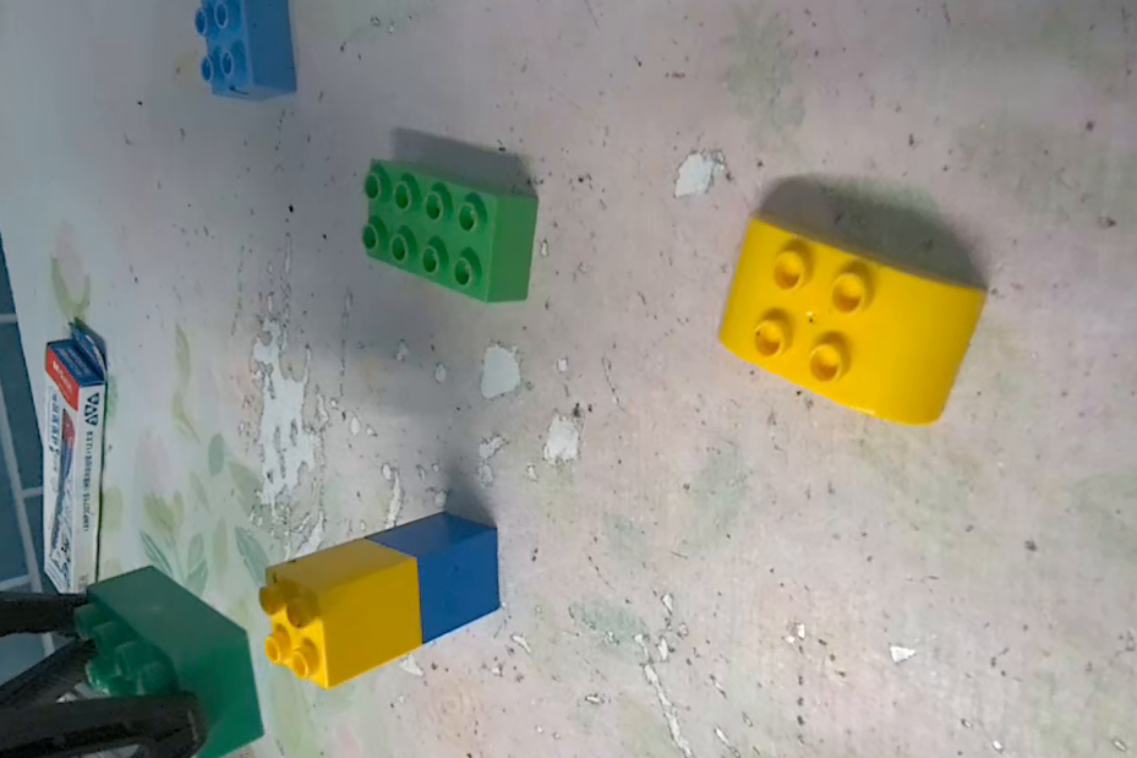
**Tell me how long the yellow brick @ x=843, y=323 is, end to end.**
2.3 inches

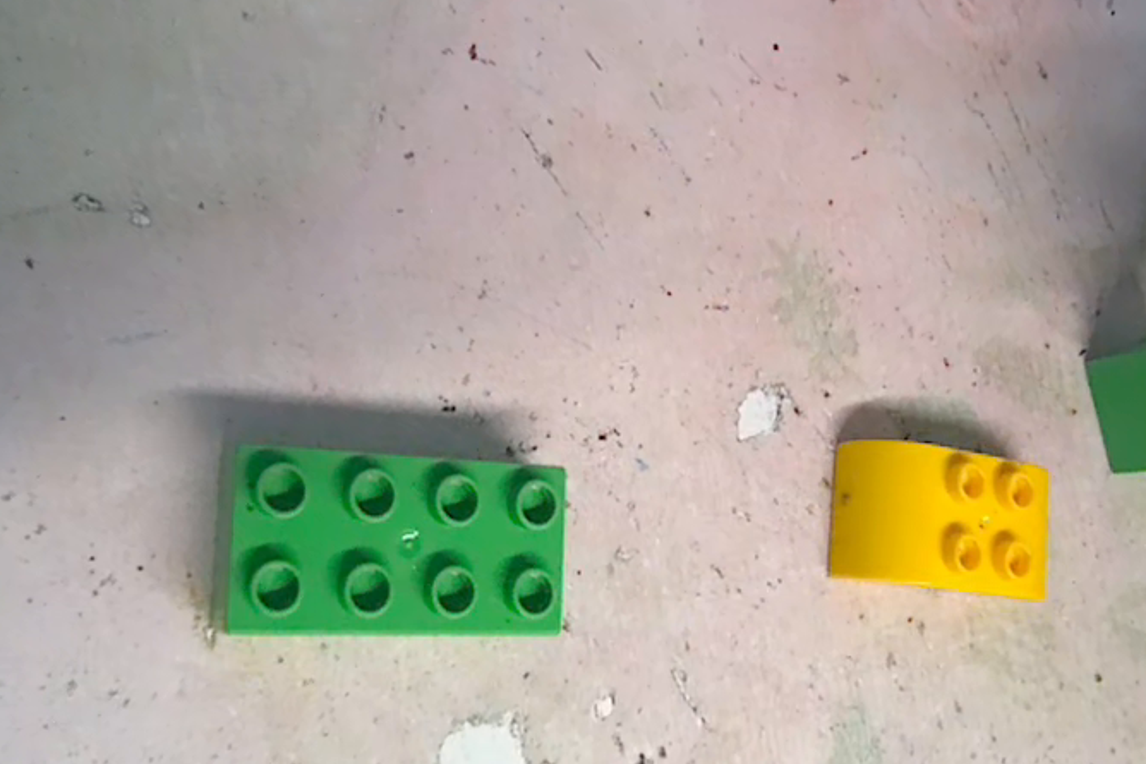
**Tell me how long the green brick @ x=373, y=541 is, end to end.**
2.4 inches

